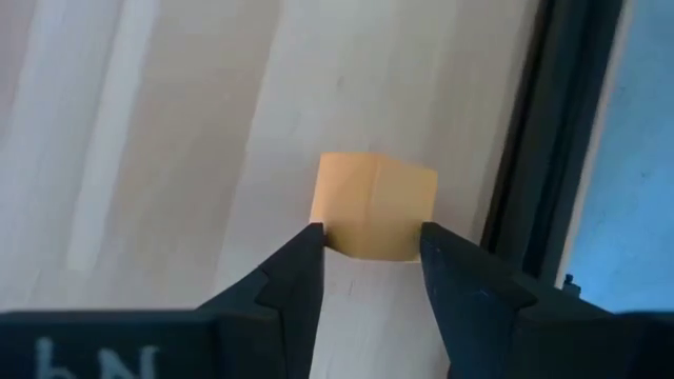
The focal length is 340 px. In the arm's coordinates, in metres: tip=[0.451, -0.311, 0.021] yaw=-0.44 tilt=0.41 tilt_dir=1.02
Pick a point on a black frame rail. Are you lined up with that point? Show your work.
Black frame rail: at (537, 137)
Going straight down, the gripper lands at: (367, 247)
Gap right in the picture ≈ 0.064 m
Gap up in the picture ≈ 0.039 m
Picture right, in the arm's axes = (cos(yaw), sin(yaw)) = (cos(-0.44), sin(-0.44)) = (0.905, -0.426)
Picture up, in the arm's axes = (-sin(yaw), cos(yaw)) = (0.426, 0.905)
Move = gap right · picture right + gap up · picture up = 0.064 · (0.905, -0.426) + 0.039 · (0.426, 0.905) = (0.075, 0.008) m
Target = tip + move = (0.451, -0.311) + (0.075, 0.008) = (0.526, -0.303) m
Distance to move = √(0.075² + 0.008²) = 0.075 m
Lined up (within 0.02 m)? 0.075 ≥ 0.02, so no
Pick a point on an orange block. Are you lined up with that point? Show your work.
Orange block: at (375, 205)
Going straight down, the gripper lands at: (367, 247)
Gap right in the picture ≈ 0.001 m
Gap up in the picture ≈ 0.014 m
Picture right, in the arm's axes = (cos(yaw), sin(yaw)) = (cos(-0.44), sin(-0.44)) = (0.905, -0.426)
Picture up, in the arm's axes = (-sin(yaw), cos(yaw)) = (0.426, 0.905)
Move = gap right · picture right + gap up · picture up = 0.001 · (0.905, -0.426) + 0.014 · (0.426, 0.905) = (0.007, 0.012) m
Target = tip + move = (0.451, -0.311) + (0.007, 0.012) = (0.458, -0.299) m
Distance to move = √(0.007² + 0.012²) = 0.014 m
Lined up (within 0.02 m)? 0.014 < 0.02, so yes
